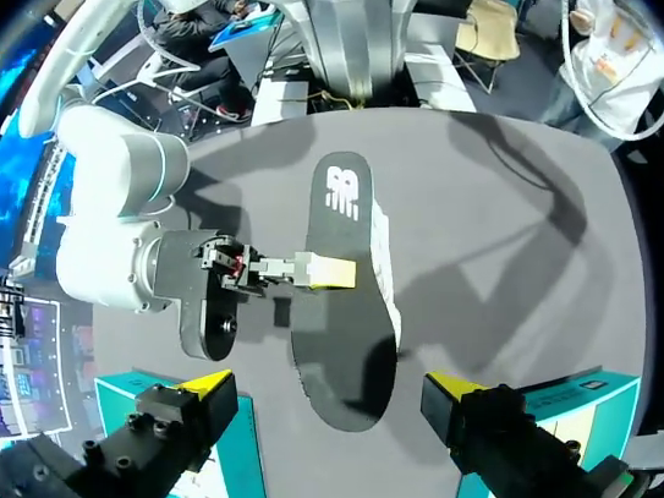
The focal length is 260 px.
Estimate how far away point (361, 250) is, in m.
0.22
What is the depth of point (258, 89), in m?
0.83
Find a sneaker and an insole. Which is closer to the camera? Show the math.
Sneaker: at (236, 118), depth ≈ 135.0 cm
Insole: at (343, 329), depth ≈ 21.2 cm
Comparison: 21.2 < 135.0
Closer to the camera: insole
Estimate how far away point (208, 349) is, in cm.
18.7
